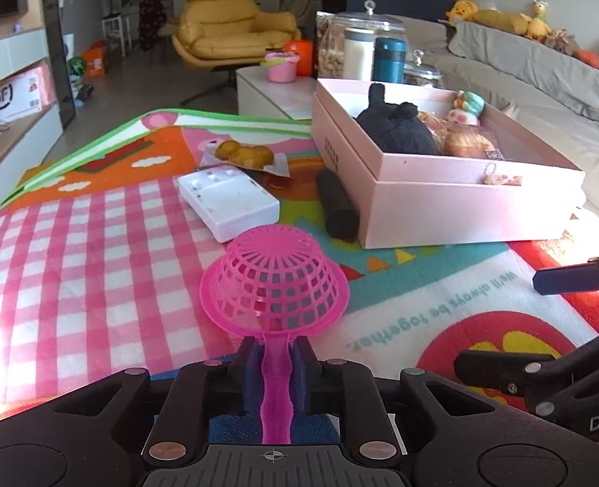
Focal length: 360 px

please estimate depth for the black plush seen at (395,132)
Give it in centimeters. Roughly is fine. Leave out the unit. 24
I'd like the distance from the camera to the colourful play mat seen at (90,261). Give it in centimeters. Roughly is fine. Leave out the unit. 21
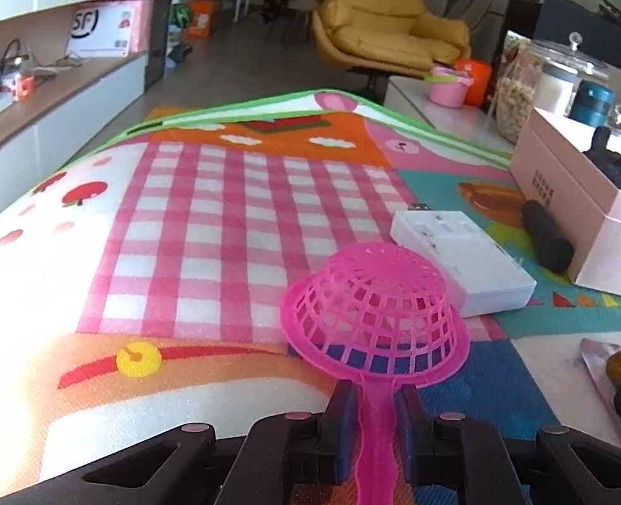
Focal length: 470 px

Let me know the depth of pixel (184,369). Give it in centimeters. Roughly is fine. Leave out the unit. 16
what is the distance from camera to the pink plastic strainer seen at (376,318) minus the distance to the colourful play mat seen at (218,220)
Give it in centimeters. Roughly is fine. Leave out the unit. -9
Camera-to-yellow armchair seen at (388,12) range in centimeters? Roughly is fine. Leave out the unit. 230
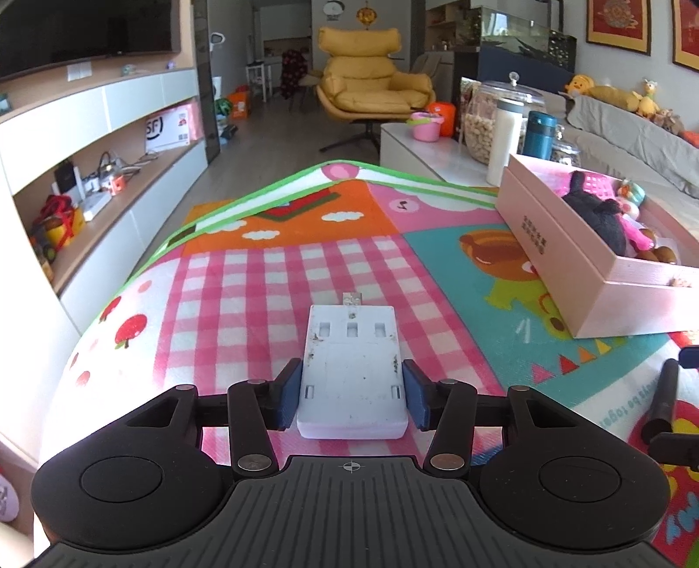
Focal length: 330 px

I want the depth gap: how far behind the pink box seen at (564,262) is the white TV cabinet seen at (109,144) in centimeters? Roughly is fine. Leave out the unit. 105
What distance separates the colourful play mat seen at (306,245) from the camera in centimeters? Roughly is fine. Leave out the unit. 27
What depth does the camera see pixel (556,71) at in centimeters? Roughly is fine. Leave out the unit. 176
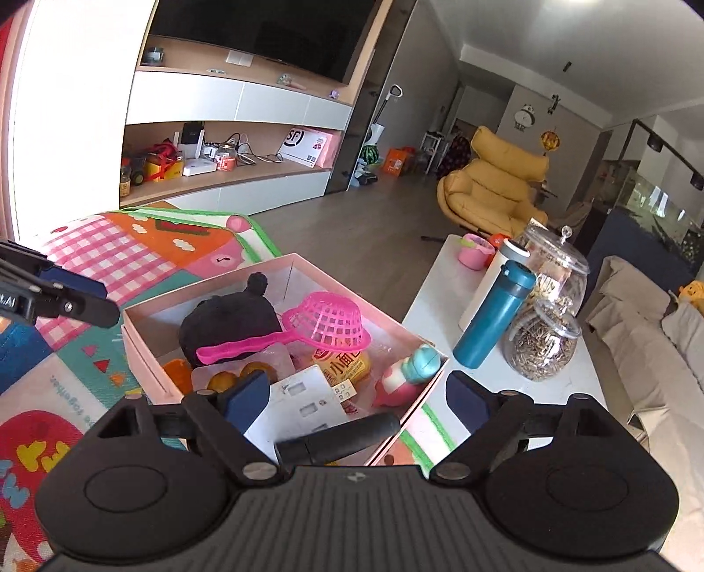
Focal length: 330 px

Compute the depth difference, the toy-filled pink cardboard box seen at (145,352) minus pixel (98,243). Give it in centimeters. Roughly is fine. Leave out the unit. -15
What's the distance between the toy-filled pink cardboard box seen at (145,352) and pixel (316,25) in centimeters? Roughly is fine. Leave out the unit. 200
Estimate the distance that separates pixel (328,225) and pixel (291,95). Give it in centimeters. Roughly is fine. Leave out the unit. 83
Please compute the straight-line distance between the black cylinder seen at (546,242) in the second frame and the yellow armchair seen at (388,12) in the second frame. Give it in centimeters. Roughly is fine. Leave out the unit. 242
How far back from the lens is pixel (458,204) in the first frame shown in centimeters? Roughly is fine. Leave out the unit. 22
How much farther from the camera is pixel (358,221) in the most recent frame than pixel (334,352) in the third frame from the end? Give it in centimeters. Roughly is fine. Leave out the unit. 208
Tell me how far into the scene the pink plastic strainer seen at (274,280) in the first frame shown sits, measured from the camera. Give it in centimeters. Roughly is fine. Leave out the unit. 15
